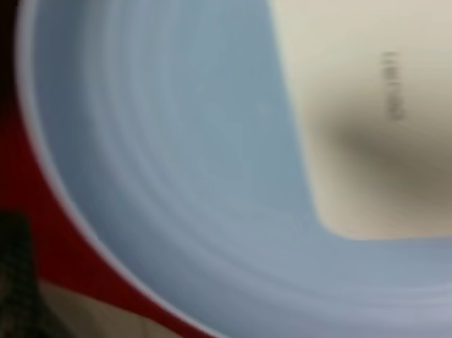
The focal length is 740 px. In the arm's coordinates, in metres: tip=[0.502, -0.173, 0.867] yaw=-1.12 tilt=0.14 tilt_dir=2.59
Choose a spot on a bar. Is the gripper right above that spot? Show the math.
Bar: at (387, 35)
Where the gripper would land: (332, 17)
Gap right in the picture ≈ 0.016 m
Gap up in the picture ≈ -0.004 m
Picture right, in the arm's axes = (cos(yaw), sin(yaw)) = (cos(-1.12), sin(-1.12)) = (0.436, -0.900)
Picture up, in the arm's axes = (-sin(yaw), cos(yaw)) = (0.900, 0.436)
Move = gap right × picture right + gap up × picture up = 0.016 × (0.436, -0.900) + (-0.004) × (0.900, 0.436) = (0.003, -0.016) m
Goal = tip + move = (0.502, -0.173) + (0.003, -0.016) = (0.505, -0.189) m
Length of the move = √(0.003² + (-0.016)²) = 0.016 m
Lined up (within 0.02 m)? 0.016 < 0.02, so yes
